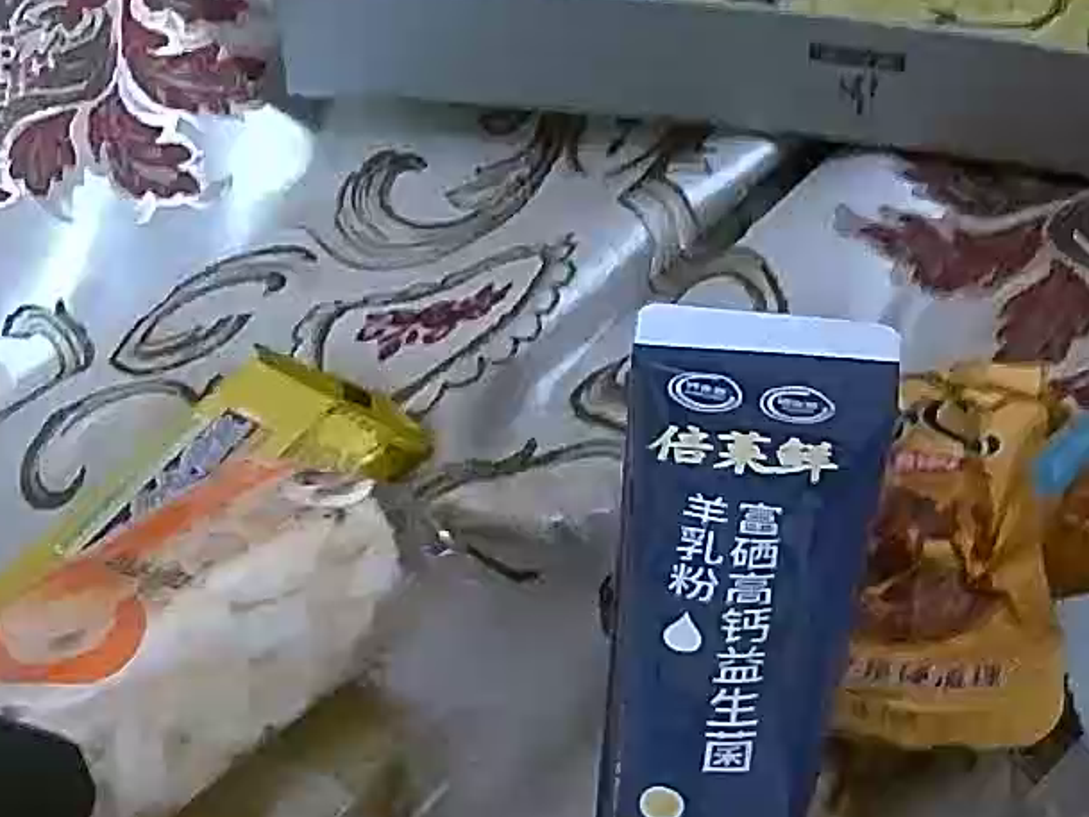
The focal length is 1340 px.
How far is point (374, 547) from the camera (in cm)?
19.4
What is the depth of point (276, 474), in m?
0.205
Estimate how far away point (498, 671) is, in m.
0.251
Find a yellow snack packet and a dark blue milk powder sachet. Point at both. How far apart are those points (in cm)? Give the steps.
Yellow snack packet: pixel (961, 656), depth ≈ 21.7 cm
Dark blue milk powder sachet: pixel (723, 778), depth ≈ 13.5 cm
Difference across the image ≈ 4.1 cm
Depth difference = 21.7 − 13.5 = 8.2 cm
Total distance = √(difference across the image² + depth difference²) = √(4.1² + 8.2²) = 9.2 cm
